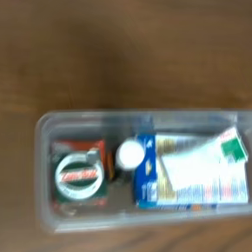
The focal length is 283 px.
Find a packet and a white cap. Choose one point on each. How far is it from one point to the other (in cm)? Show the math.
Packet: at (197, 174), depth ≈ 38.5 cm
White cap: at (129, 155), depth ≈ 32.7 cm
Offset in the image plane ≈ 9.7 cm
Depth offset = 38.5 - 32.7 = 5.8 cm
Distance = √(offset in the image plane² + depth offset²) = √(9.7² + 5.8²) = 11.3 cm
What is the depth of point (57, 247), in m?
0.387
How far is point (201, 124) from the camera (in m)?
0.402
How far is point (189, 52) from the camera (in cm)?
49.0
